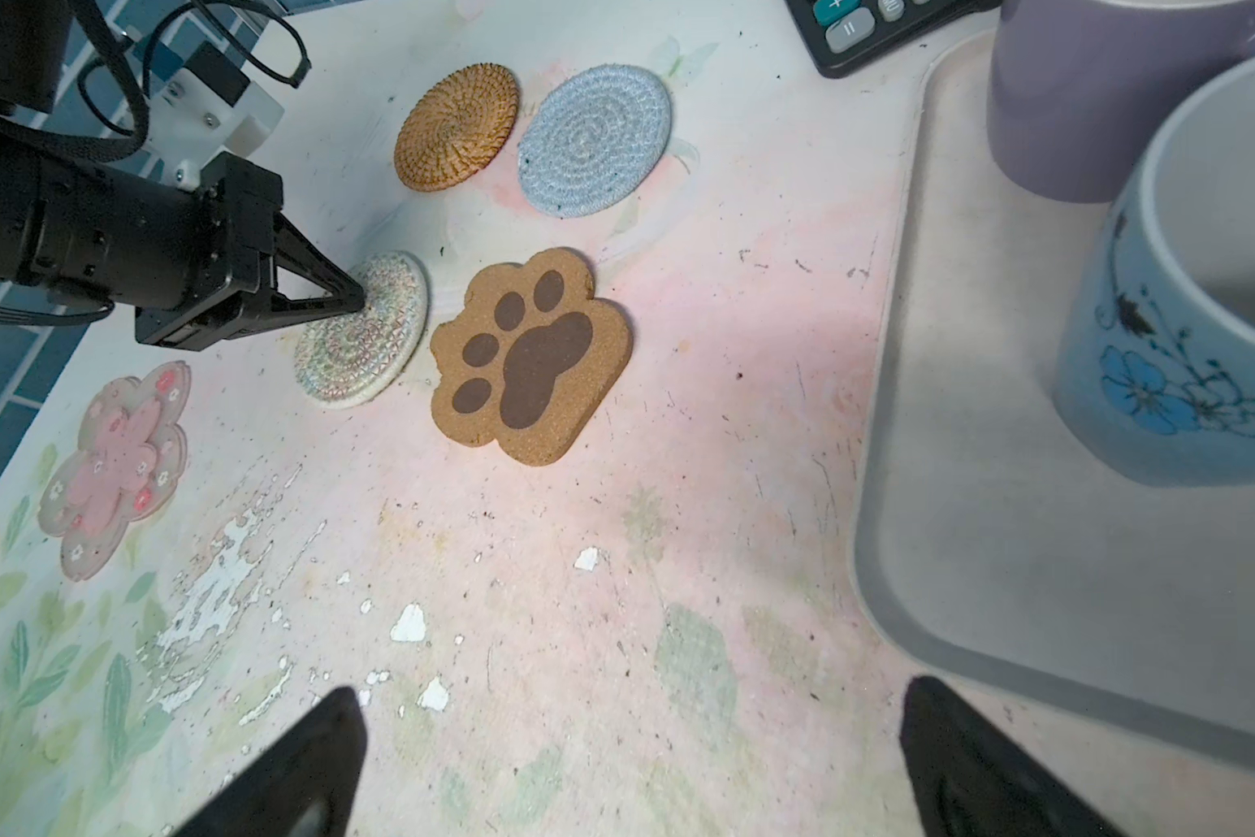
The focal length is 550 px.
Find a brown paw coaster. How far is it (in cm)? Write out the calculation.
Position in the image: (534, 348)
Edge pixels: (464, 444), (587, 266)
Size in the image = sqrt((587 - 464)^2 + (444 - 266)^2) = 216 px
True size: about 11.5 cm
Depth = focal length * true size / size in the image = 550 * 11.5 / 216 = 29.3 cm
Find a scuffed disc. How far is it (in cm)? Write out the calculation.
Position in the image: (350, 355)
Edge pixels: (312, 397), (420, 268)
Size in the image = sqrt((420 - 312)^2 + (397 - 268)^2) = 168 px
True size: about 10.7 cm
Depth = focal length * true size / size in the image = 550 * 10.7 / 168 = 35.0 cm
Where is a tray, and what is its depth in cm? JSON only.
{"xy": [1190, 615], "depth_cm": 17.2}
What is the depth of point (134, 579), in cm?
36.7
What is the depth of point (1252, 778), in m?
0.157
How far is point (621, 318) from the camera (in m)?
0.290
